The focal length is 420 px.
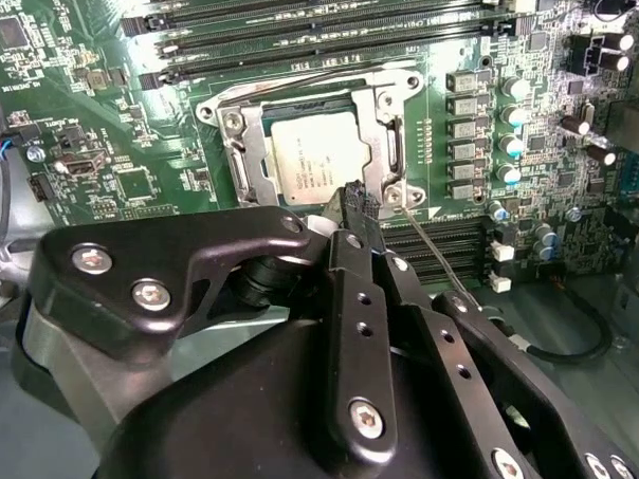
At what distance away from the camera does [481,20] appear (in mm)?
169

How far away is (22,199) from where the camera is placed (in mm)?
228

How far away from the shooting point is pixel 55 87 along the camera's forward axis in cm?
18.5

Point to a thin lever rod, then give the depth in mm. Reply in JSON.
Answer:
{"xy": [438, 257], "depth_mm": 225}

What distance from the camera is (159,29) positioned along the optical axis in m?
0.164

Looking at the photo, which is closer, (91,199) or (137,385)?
(137,385)

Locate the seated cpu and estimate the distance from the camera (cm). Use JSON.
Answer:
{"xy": [314, 159], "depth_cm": 19.5}

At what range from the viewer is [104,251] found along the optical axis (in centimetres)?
7.4

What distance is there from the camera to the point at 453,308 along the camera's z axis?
0.116 meters

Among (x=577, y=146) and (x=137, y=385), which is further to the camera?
(x=577, y=146)

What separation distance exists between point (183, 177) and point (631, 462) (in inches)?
7.67

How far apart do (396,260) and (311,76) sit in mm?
98

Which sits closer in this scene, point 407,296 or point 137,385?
point 137,385

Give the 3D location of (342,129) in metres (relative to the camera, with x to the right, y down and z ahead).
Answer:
(0.010, -0.049, 0.188)

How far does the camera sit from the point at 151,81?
18.4 cm

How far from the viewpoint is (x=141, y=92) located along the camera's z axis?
0.613 feet

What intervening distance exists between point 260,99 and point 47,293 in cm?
14.0

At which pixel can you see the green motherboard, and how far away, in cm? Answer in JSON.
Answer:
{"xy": [120, 179], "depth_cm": 20.8}

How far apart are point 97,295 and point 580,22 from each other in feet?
0.677

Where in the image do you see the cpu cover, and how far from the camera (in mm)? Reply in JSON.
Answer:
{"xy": [390, 143], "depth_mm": 193}

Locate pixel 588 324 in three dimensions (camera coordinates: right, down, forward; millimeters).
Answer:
(134, 42, 208)
